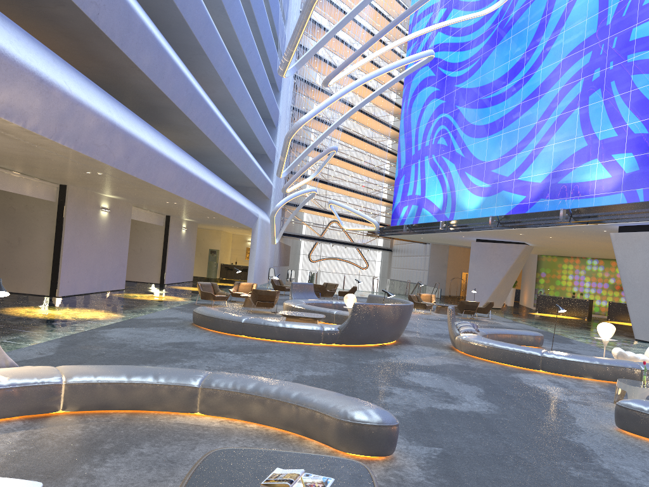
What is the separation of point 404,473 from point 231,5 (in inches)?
831

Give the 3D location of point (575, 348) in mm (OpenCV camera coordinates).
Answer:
(7164, 2449, 16054)

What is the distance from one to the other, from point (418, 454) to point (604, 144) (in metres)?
20.8

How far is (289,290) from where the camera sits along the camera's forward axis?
2818 centimetres

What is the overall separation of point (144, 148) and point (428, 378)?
8.57 meters

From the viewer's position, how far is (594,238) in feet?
87.2

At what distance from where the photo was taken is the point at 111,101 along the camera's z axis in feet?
39.5

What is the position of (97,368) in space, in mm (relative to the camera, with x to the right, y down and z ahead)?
(-2419, 1132, 5998)

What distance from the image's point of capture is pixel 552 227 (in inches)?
966

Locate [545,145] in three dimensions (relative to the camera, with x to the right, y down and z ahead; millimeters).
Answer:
(10188, -5402, 25909)

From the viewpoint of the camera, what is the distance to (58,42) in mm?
14273

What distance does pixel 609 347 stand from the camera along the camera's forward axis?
17389 mm

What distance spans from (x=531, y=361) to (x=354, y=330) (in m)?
3.64

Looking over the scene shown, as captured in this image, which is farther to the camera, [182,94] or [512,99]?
[512,99]

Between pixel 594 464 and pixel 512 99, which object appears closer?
pixel 594 464

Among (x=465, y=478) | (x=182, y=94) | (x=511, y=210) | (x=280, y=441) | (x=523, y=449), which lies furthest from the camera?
(x=511, y=210)

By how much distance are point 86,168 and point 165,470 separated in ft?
34.0

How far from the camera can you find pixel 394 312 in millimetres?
12773

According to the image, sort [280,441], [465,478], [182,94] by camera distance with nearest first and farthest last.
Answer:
[465,478] → [280,441] → [182,94]

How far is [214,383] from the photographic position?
236 inches

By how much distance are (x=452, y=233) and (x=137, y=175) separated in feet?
76.1

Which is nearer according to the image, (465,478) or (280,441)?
(465,478)

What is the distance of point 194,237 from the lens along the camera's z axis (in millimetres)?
32786
